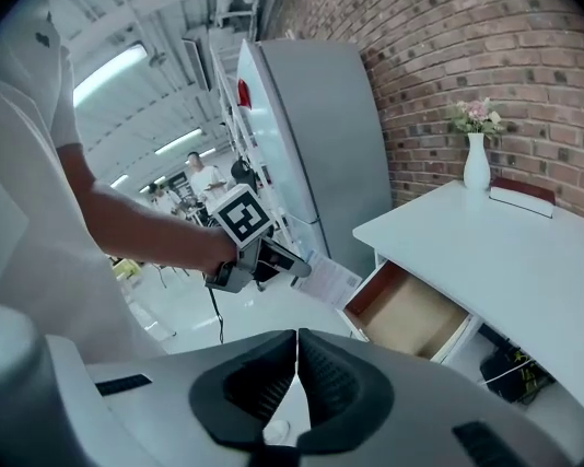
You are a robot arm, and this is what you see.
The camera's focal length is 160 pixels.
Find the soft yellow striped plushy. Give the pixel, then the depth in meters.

Soft yellow striped plushy not visible

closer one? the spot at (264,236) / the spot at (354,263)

spot at (264,236)

